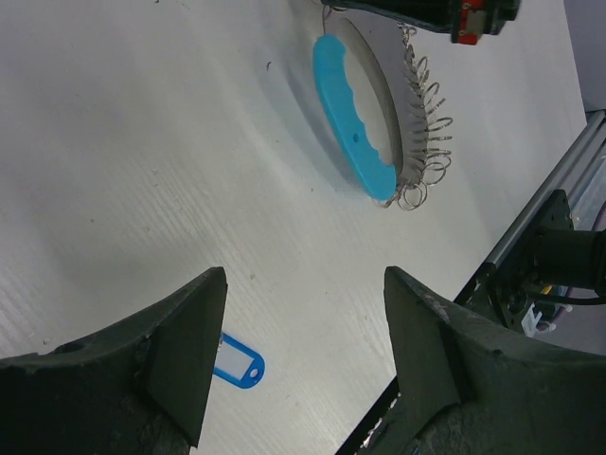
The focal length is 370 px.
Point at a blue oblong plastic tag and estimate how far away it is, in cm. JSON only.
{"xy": [238, 360], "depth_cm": 21.8}
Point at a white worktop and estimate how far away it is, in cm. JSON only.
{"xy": [141, 172], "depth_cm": 18.5}
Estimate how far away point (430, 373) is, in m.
0.093
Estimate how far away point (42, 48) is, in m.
0.160
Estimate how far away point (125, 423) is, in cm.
6.7
